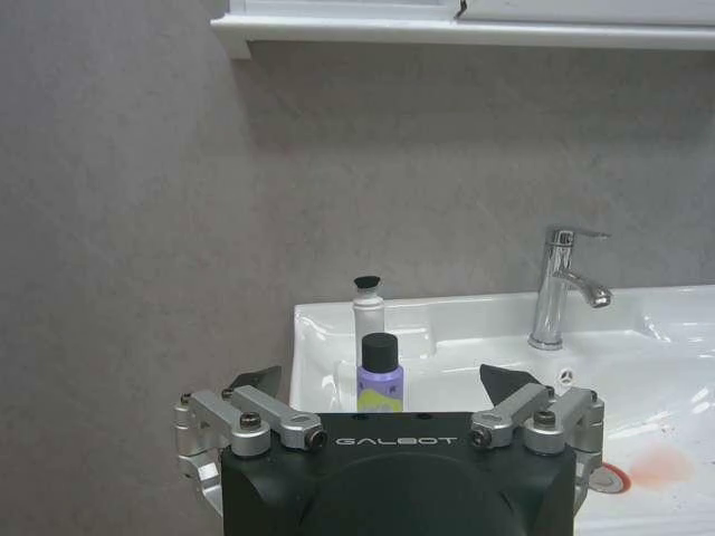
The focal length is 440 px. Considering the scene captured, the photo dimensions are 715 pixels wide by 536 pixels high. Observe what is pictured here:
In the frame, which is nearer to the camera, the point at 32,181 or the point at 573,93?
the point at 32,181

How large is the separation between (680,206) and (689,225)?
39mm

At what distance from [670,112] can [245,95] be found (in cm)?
66.3

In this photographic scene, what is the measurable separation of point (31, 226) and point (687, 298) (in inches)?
41.03

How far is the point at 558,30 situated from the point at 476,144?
0.180 meters

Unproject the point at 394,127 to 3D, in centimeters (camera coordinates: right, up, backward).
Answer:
(5.1, 21.6, -64.9)

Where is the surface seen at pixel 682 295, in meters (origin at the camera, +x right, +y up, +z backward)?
(0.554, -0.037, -0.749)

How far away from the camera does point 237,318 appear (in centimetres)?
68.6

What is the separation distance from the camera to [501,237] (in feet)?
2.326

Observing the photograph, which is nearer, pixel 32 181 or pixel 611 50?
pixel 32 181

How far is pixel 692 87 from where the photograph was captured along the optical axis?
691 mm

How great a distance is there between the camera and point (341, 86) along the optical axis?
628 mm

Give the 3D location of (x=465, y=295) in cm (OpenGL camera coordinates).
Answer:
(17.3, -3.6, -72.4)

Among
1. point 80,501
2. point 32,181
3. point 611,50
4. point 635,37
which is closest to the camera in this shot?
point 635,37

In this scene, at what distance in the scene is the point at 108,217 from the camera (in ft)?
2.062

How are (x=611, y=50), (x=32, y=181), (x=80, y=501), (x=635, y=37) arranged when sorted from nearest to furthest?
(x=635, y=37)
(x=32, y=181)
(x=611, y=50)
(x=80, y=501)

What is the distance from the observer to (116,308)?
0.659 m

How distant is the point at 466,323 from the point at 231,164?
0.433 metres

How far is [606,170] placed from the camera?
2.313 feet

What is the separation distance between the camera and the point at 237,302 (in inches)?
26.79

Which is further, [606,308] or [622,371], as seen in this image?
[606,308]

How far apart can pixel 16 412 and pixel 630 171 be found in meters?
1.047

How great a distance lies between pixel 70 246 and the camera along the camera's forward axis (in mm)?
630
